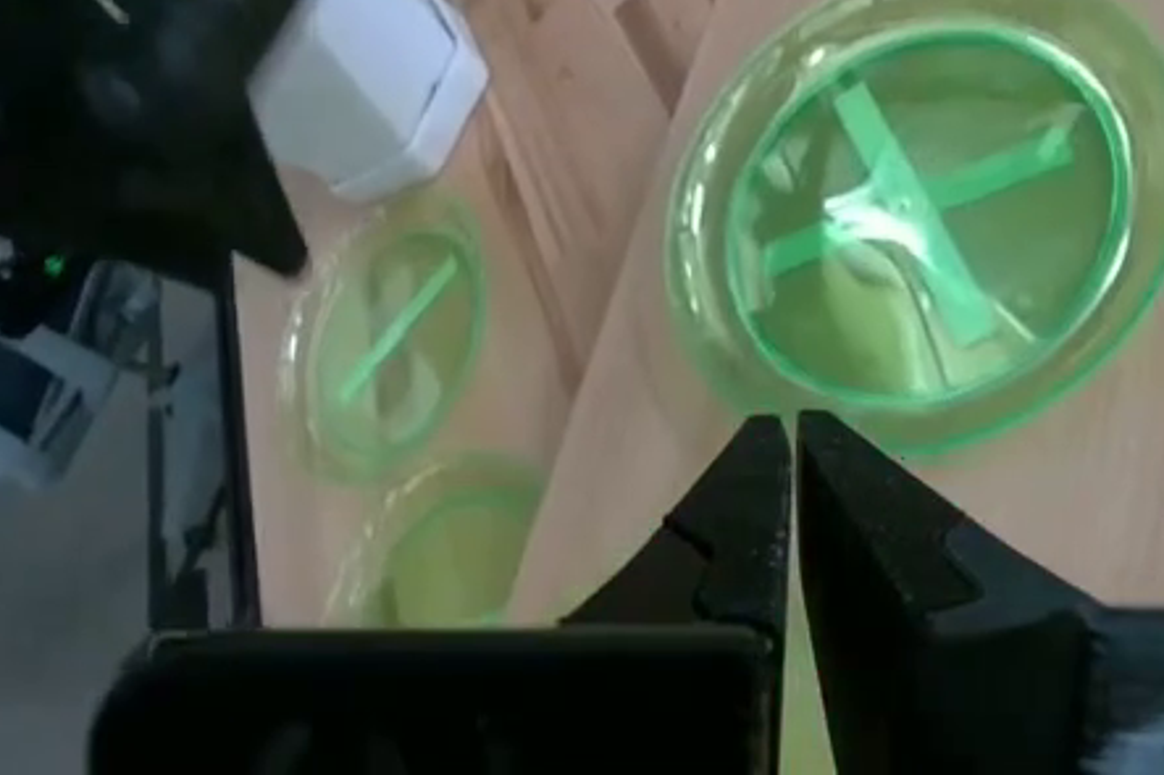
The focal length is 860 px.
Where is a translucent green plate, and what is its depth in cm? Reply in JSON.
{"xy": [934, 187], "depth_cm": 25.8}
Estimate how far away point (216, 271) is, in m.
0.302
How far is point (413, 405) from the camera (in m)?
0.424
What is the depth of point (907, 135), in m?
0.269
